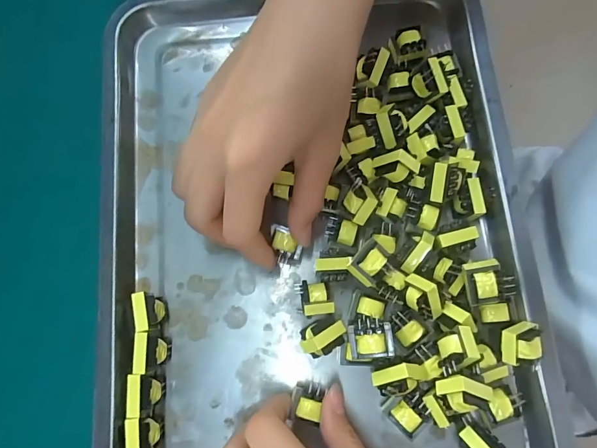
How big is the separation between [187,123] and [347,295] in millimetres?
177

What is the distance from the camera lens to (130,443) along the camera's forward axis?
0.22 metres

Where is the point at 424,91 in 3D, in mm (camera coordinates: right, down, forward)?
(85, -90, 262)

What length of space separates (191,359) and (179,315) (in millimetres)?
31

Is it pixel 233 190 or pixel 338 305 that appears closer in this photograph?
pixel 233 190

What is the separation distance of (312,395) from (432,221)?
0.439ft

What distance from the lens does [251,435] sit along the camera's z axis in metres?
0.19

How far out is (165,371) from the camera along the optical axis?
9.82 inches

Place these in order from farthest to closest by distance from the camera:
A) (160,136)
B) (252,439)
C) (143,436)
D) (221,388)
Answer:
(160,136), (221,388), (143,436), (252,439)

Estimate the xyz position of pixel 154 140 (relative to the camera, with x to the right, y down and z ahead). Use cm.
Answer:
(-11.0, -6.3, 29.1)

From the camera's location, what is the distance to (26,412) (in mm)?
365

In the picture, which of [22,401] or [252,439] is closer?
[252,439]

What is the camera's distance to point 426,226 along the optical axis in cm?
25.0

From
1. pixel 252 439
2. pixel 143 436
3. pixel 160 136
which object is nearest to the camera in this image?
pixel 252 439

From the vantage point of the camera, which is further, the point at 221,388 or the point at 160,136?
the point at 160,136

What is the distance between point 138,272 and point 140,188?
0.06 metres

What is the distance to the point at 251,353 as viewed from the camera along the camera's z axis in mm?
251

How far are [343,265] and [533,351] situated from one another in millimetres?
118

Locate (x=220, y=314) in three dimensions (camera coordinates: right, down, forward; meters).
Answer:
(-0.054, 0.063, 0.257)

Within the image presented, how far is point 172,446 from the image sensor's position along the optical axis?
9.35 inches

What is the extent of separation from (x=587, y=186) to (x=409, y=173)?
0.13 metres

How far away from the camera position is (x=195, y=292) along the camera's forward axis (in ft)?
0.85

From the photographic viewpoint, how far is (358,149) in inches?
10.24
